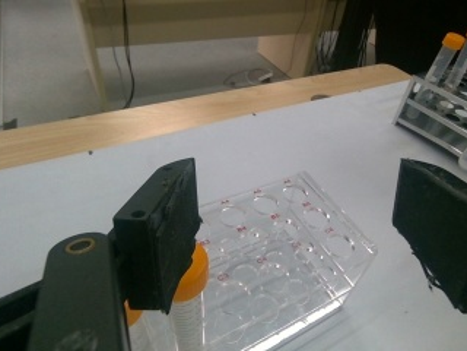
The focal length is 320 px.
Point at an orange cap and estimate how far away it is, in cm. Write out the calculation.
Location: (191, 284)
Opposite edges: (185, 300), (206, 253)
Size in the image = sqrt((206 - 185)^2 + (300 - 253)^2) = 51 px
True size ≈ 1.8 cm
Depth = focal length * true size / size in the image = 320 * 1.8 / 51 = 11.3 cm
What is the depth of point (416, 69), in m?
1.29
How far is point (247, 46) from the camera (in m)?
2.48
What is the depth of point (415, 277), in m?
0.26
